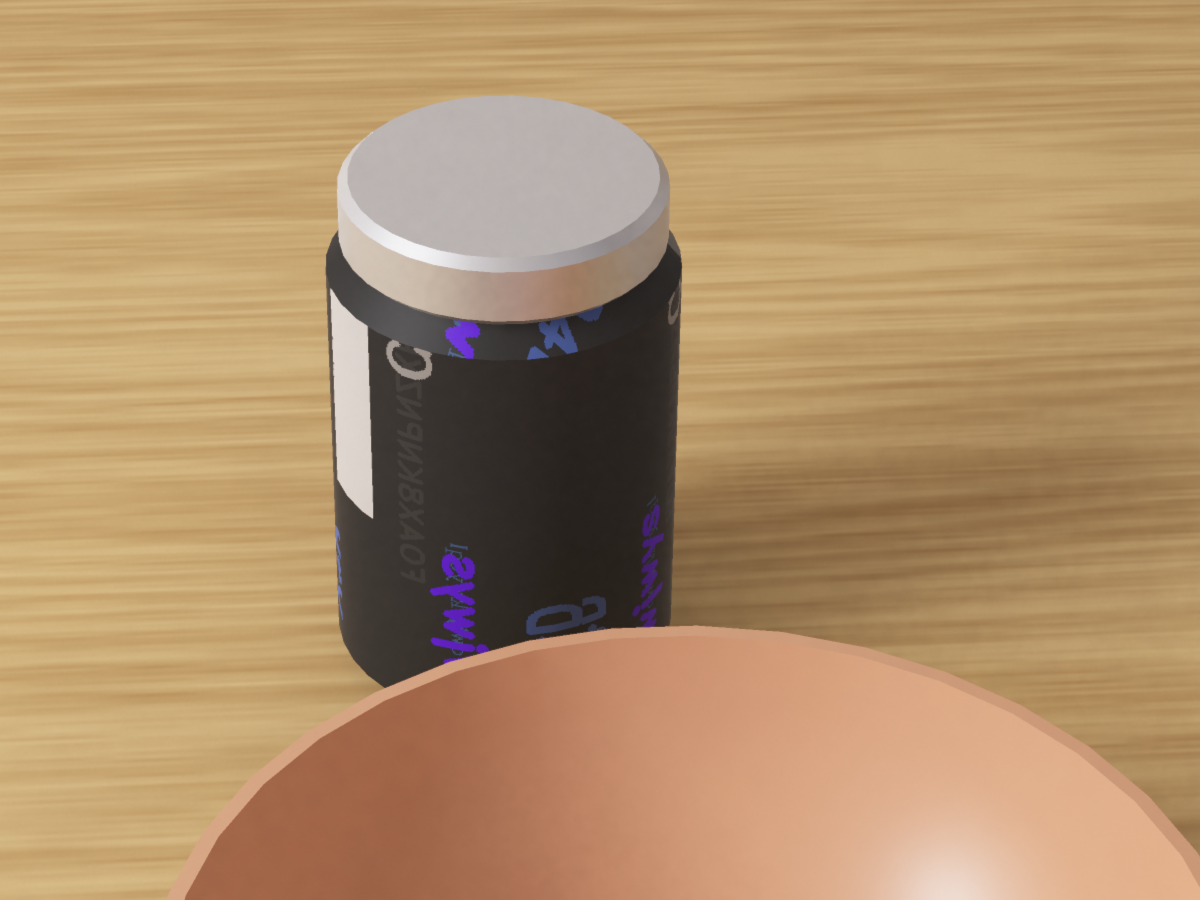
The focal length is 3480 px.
> Need depth of the jar at (x=501, y=382) from the camera. Use cm.
Somewhere near 66.4 centimetres.
> Depth reading at point (x=610, y=121) (cm)?
Approximately 69.5 centimetres.
> What's the distance to point (x=1174, y=790) from the camera position (cm)?
Point (x=1174, y=790) sits about 70.6 centimetres away.
> What's farther from the viewpoint: point (x=83, y=238) or point (x=863, y=730)?
Point (x=83, y=238) is more distant.
> What is the depth value of point (x=1120, y=155) (cm)?
91.1 centimetres or so.
> In terms of distance from the camera, does point (x=495, y=283) exceed point (x=284, y=141)?
No.
